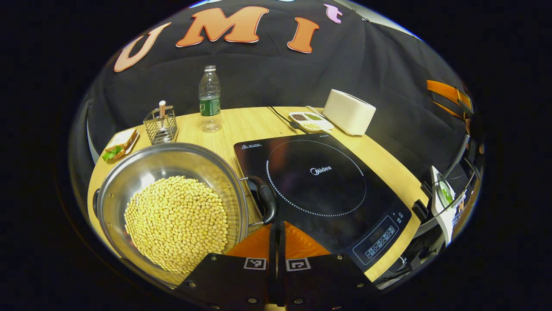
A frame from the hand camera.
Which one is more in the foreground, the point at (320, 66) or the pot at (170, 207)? the pot at (170, 207)
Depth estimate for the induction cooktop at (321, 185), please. 204 millimeters
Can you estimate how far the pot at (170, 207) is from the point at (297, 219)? 193 millimeters
